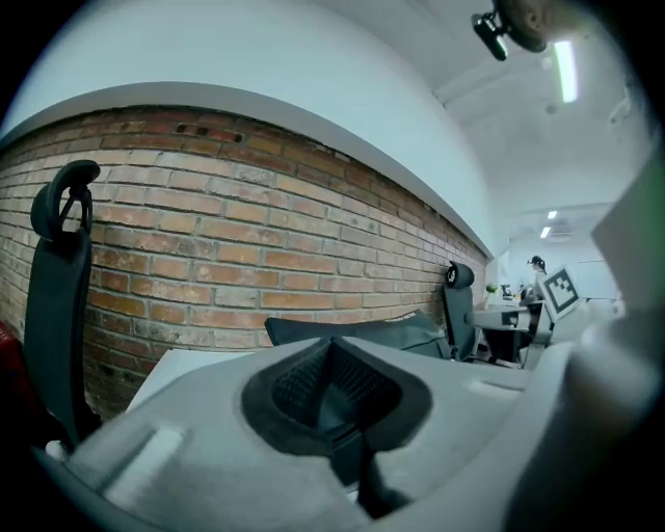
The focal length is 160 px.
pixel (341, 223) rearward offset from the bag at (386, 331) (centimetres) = 33.0
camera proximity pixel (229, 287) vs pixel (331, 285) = pixel (229, 287)
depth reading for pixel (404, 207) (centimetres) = 72.1
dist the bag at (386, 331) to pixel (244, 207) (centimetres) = 44.6
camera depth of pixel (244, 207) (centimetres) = 38.7
